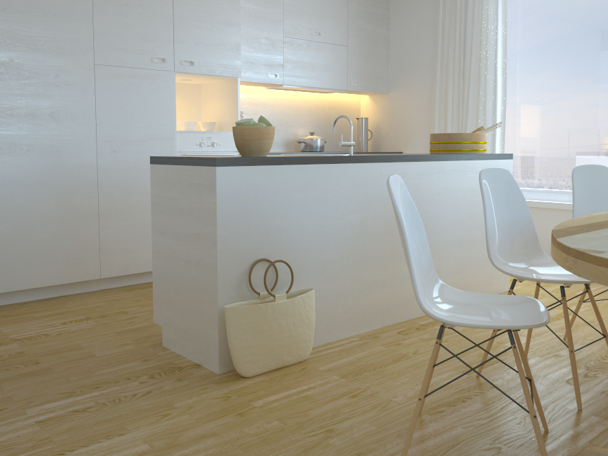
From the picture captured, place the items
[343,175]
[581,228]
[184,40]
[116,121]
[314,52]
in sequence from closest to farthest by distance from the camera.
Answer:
[581,228]
[343,175]
[116,121]
[184,40]
[314,52]

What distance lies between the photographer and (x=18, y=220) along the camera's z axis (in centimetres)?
377

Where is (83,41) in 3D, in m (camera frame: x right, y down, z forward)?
(-1.45, -1.22, 3.91)

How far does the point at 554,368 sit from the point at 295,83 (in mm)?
3460

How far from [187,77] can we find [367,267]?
91.0 inches

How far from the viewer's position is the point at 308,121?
238 inches

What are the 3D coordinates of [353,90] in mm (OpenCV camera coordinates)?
(484, -1347, 5911)

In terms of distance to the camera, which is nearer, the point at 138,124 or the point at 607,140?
the point at 138,124

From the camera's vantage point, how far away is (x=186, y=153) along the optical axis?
14.9ft

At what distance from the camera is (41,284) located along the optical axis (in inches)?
154

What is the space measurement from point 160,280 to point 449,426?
1.55 meters

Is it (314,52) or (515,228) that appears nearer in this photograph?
(515,228)

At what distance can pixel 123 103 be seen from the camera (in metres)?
4.14

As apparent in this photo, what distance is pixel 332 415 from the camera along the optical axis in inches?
90.0

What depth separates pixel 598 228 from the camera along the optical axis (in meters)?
1.98

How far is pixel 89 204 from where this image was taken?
4.05 metres

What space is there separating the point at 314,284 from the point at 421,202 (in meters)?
0.91

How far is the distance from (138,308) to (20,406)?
1.43 metres

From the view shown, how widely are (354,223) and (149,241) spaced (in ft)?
6.03

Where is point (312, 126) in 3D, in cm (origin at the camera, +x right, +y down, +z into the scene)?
(8, -103, 609)

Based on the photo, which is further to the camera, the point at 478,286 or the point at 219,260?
the point at 478,286

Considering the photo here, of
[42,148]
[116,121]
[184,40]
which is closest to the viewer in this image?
[42,148]

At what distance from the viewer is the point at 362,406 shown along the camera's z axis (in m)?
2.36
